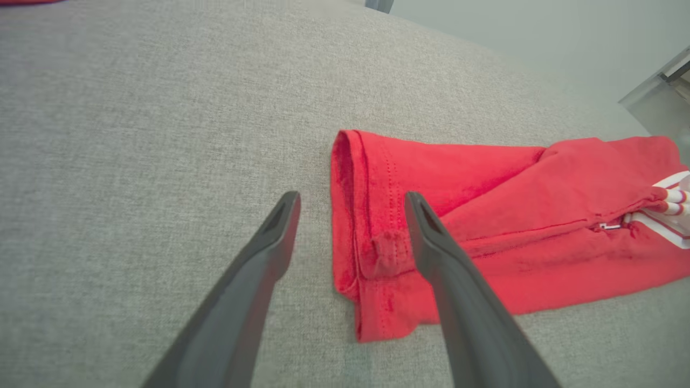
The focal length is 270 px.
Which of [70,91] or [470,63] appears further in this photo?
[470,63]

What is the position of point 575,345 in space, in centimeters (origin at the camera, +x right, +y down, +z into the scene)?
(15.7, 10.9, 17.1)

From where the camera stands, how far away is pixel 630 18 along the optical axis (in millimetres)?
686

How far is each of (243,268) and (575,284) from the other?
0.739ft

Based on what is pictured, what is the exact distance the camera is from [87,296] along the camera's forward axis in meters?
0.11

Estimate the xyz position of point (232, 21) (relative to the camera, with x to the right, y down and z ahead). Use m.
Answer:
(-0.100, -0.146, 0.227)

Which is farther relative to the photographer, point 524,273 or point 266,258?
point 524,273

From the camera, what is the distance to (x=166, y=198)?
0.444ft

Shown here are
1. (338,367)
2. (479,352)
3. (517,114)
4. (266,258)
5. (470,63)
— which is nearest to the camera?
(479,352)

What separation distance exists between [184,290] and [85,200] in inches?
2.65

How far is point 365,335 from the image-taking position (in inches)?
4.97

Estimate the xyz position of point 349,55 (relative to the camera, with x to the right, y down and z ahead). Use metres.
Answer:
(0.004, -0.124, 0.248)

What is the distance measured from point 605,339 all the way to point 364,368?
0.19m

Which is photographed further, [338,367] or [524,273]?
[524,273]

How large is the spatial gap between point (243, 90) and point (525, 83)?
0.36 meters

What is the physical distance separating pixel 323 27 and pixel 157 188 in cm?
22.3

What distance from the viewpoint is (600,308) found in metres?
0.19

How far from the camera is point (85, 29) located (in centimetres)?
17.6

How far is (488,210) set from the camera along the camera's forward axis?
0.16 m

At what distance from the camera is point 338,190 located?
163 millimetres

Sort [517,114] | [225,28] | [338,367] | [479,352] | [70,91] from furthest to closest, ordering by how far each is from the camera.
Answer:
[517,114], [225,28], [70,91], [338,367], [479,352]

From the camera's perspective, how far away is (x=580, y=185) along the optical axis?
213 mm

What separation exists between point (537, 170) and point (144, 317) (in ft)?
0.85
